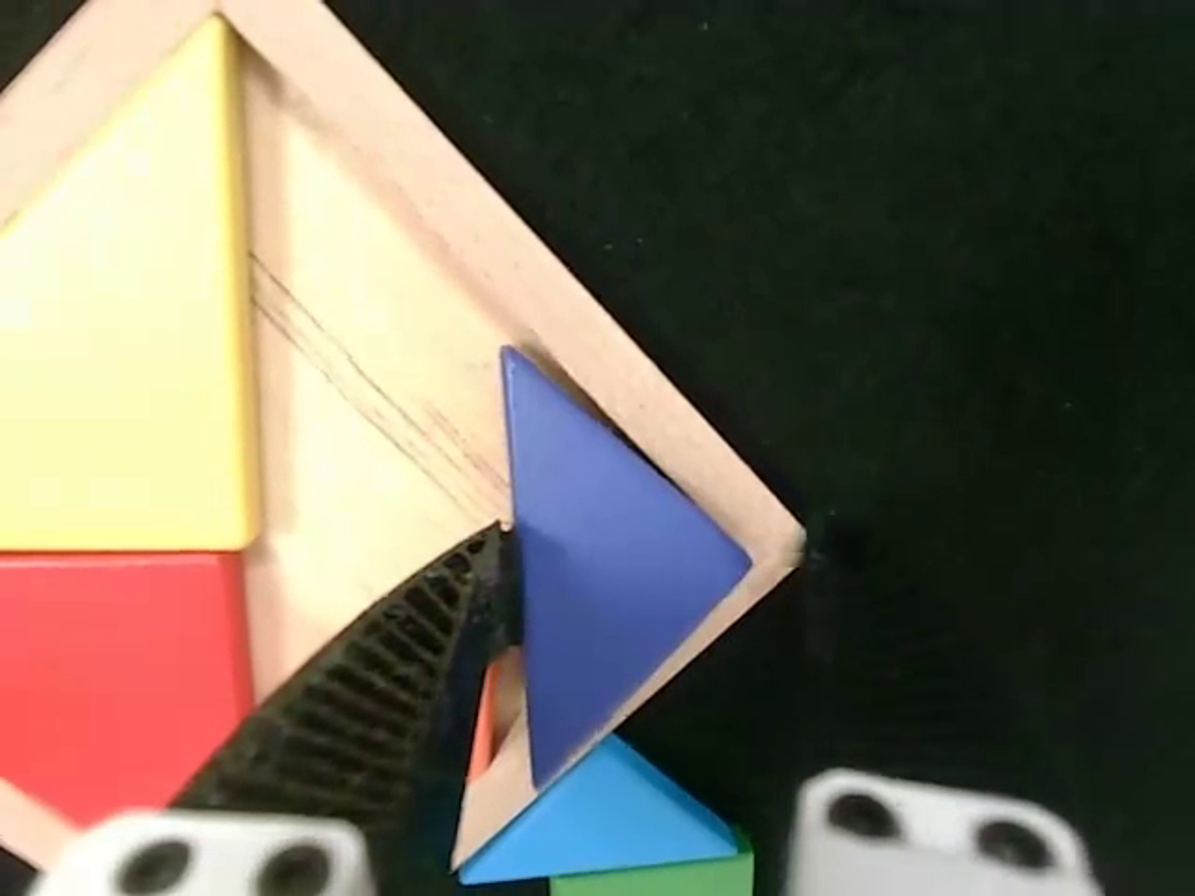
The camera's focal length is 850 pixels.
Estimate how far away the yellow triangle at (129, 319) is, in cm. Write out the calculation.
Actual size ~ 6.1 cm
Opposite edges: (129, 99), (129, 549)
Apparent size = 549 - 99 = 450 px
Distance from the camera = focal length * actual size / apparent size = 850 * 6.1 / 450 = 11.5 cm
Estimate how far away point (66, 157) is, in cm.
10.9
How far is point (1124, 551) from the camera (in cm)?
15.2
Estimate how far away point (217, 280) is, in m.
0.115
